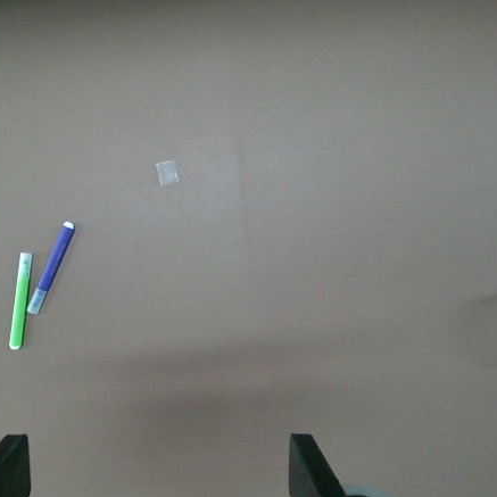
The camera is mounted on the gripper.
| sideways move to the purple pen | 16.6 centimetres to the left |
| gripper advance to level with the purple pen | 41.4 centimetres |
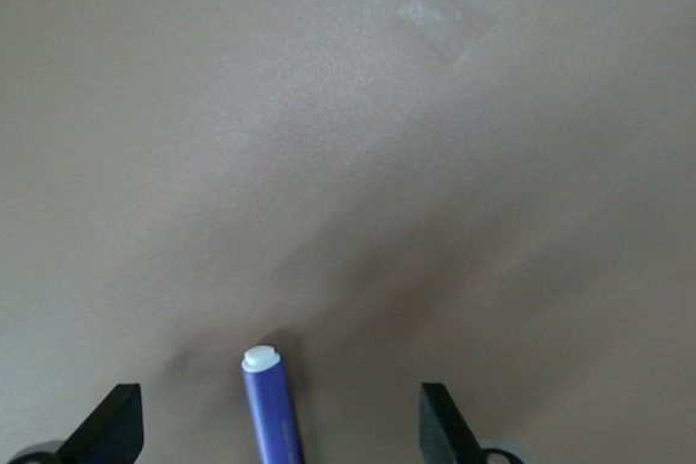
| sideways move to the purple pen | 0.3 centimetres to the left |
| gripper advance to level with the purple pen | 0.6 centimetres |
